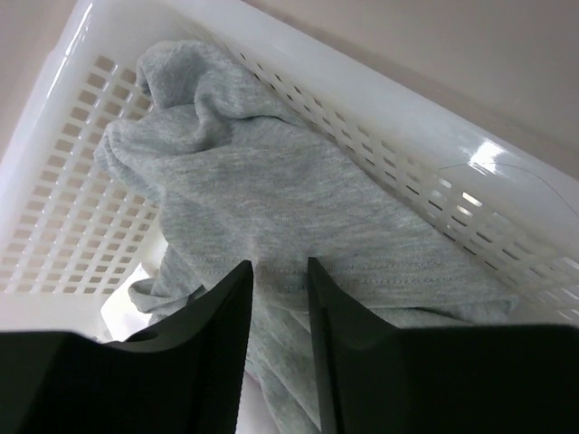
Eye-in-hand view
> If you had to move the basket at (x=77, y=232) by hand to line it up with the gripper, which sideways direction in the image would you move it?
right
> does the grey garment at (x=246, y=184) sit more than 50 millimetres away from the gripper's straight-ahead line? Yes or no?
No
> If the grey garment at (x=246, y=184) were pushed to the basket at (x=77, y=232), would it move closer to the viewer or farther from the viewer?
farther
